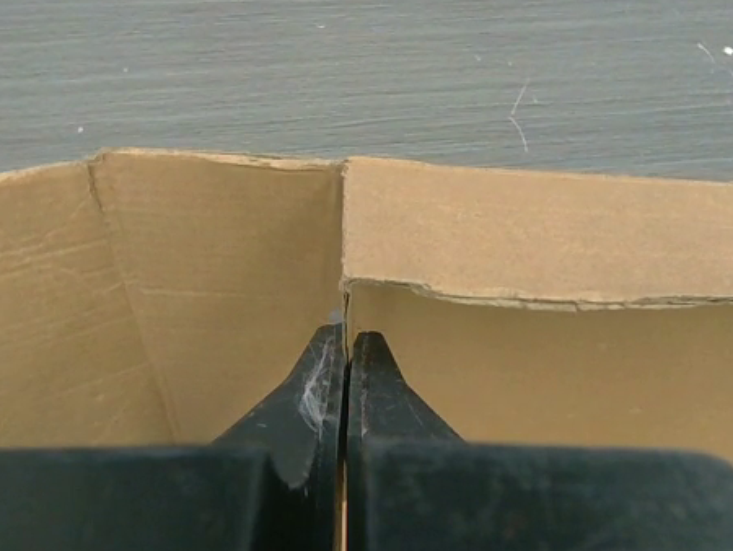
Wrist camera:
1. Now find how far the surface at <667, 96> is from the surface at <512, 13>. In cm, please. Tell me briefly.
It's about 12.0 centimetres.
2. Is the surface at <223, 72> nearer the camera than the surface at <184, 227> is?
No
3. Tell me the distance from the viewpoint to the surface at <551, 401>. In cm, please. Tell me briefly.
I'd say 21.8 centimetres.
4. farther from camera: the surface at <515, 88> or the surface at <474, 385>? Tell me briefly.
Looks like the surface at <515, 88>.
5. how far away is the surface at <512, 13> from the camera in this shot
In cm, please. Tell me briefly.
That's 45.2 centimetres.
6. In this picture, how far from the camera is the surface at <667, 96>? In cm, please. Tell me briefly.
42.1 centimetres, roughly.
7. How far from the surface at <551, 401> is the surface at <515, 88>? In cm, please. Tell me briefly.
The distance is about 26.1 centimetres.
